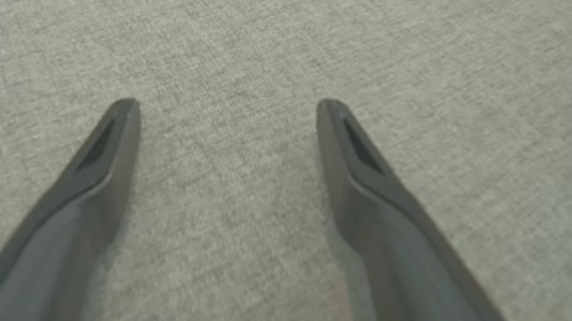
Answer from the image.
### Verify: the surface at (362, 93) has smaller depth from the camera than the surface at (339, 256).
no

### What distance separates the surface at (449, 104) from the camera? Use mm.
126 millimetres

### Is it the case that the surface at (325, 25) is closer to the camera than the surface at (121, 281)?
no

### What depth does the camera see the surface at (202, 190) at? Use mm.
98 millimetres

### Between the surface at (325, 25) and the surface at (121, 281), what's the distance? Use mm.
94 millimetres

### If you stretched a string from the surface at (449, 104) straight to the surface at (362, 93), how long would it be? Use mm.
24 millimetres

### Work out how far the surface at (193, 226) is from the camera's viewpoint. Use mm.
93 millimetres

